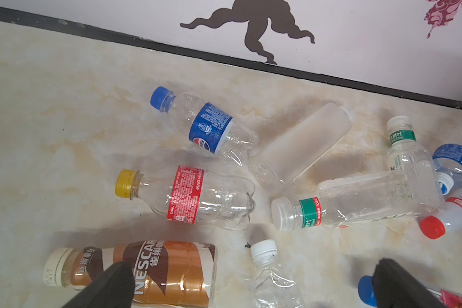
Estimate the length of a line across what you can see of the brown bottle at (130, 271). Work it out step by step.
True size: about 16.4 cm
Edges: (44, 265), (215, 277)
Size in the image = sqrt((215 - 44)^2 + (277 - 265)^2) = 171 px
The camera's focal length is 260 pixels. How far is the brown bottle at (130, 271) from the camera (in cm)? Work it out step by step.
Distance from the camera = focal length * true size / size in the image = 260 * 16.4 / 171 = 24.9 cm
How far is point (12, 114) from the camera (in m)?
0.328
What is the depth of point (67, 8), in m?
0.419
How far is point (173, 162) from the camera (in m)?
0.359
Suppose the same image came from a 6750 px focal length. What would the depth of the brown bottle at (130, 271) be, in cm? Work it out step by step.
Distance from the camera = focal length * true size / size in the image = 6750 * 16.4 / 171 = 647.4 cm
